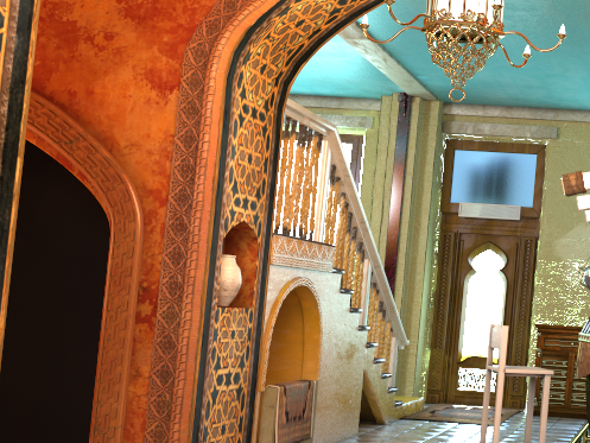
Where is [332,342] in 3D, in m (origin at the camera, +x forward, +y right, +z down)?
(10.32, 0.38, 1.19)

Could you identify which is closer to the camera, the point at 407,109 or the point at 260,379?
the point at 260,379

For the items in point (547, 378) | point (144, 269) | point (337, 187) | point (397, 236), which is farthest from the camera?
point (397, 236)

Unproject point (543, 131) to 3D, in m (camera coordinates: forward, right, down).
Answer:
(14.58, 3.46, -1.35)

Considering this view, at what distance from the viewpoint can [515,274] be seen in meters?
14.8

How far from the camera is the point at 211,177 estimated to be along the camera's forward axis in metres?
7.70

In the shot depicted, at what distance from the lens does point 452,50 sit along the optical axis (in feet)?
20.0

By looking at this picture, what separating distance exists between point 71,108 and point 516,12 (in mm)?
4321

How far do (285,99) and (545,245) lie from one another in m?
6.83

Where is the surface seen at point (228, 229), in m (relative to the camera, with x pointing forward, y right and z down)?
(7.99, -0.46, 0.07)

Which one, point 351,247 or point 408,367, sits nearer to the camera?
point 351,247

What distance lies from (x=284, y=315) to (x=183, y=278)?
2.46 metres

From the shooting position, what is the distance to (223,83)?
778cm

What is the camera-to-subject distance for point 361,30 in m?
11.5

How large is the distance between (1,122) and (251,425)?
3.78 m

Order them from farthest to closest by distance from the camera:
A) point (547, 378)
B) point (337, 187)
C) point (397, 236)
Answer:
point (397, 236) > point (337, 187) > point (547, 378)

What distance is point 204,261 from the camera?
767cm

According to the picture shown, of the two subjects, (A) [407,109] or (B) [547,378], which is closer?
(B) [547,378]

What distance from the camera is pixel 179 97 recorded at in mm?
7844

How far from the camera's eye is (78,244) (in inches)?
352

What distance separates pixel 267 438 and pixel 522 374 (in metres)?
2.18

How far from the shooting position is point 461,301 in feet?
49.5

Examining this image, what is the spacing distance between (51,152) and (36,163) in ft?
3.39
